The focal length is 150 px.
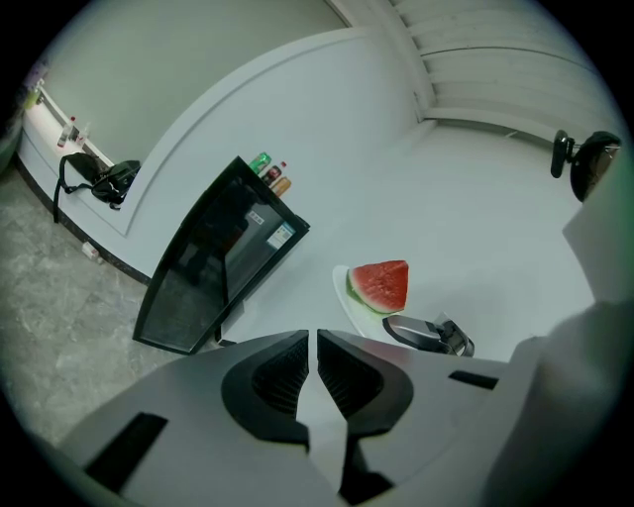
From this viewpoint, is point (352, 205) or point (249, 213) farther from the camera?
point (352, 205)

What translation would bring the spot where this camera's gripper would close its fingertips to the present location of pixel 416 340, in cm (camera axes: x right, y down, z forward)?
(11.0, 4.9, 3.4)

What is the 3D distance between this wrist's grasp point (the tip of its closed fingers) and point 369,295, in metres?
0.08

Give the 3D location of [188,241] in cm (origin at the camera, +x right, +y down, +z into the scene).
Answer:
(-46.0, -4.8, 43.8)

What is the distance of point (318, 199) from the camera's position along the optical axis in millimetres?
963

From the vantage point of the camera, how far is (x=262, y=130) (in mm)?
644

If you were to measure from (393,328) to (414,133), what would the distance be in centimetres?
167.6

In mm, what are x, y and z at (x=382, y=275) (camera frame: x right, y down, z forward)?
(79, 26, 169)

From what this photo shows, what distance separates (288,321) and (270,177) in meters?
0.80

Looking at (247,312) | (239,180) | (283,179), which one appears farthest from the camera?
(247,312)

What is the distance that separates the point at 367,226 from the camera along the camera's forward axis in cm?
85.9

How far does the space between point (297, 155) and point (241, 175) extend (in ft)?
1.64

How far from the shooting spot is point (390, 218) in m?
0.80

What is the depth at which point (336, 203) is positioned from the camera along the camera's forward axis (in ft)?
3.37

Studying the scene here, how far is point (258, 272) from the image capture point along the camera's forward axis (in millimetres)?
630

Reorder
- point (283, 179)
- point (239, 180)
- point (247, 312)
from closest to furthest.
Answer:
point (239, 180) < point (283, 179) < point (247, 312)

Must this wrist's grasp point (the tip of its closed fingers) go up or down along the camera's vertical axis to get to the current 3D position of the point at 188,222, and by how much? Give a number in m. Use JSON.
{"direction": "up", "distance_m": 0.161}

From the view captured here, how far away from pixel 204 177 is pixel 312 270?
31.55 inches

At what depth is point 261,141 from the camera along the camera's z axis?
2.199ft

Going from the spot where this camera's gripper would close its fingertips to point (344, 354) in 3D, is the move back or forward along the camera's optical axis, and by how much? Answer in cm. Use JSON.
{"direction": "back", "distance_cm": 3.6}

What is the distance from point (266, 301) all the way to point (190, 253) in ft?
2.04

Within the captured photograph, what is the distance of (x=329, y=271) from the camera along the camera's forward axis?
852mm

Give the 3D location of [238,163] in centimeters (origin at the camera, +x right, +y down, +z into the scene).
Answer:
(-25.9, -29.9, 41.4)

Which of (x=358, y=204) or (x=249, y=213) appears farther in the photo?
(x=358, y=204)

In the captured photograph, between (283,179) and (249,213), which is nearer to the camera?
(249,213)

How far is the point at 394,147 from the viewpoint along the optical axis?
100.9cm

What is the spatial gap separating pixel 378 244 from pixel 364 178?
0.59 m
